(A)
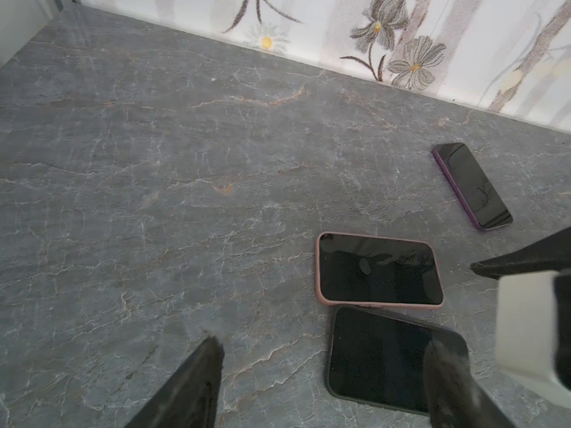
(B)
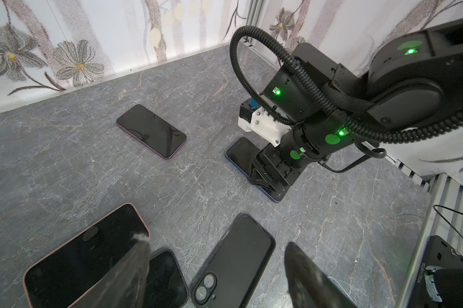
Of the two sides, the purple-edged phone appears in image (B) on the left.
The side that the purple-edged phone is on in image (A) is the right.
